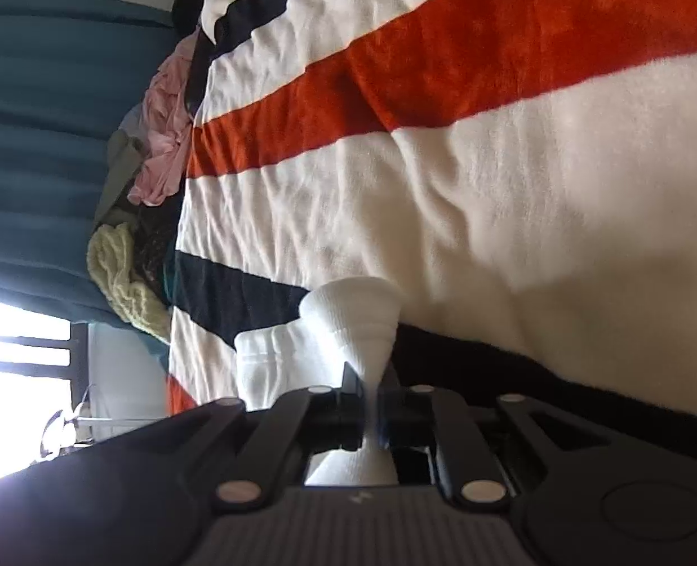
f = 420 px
- From where the camera sits, does the surface at x=9, y=314 lie nearer than the surface at x=171, y=280? Answer yes or no.
- no
- Range to the surface at x=107, y=16? (in metres)
- 1.37 m
- How far away does the surface at x=214, y=338 sit from the point where this was shot? (in metres)
- 0.50 m
- Estimate depth: the surface at x=115, y=59. (in metres)
- 1.44 m
- How far apart, point to point, are the surface at x=171, y=280 and the surface at x=115, y=59? (in metres)
- 1.10 m
- the camera and the surface at x=567, y=314 more than 0.1 m apart? Answer yes or no.
- yes
- Kindly provide the distance between the surface at x=9, y=314 and the surface at x=214, y=338. (in metres)
- 1.64 m
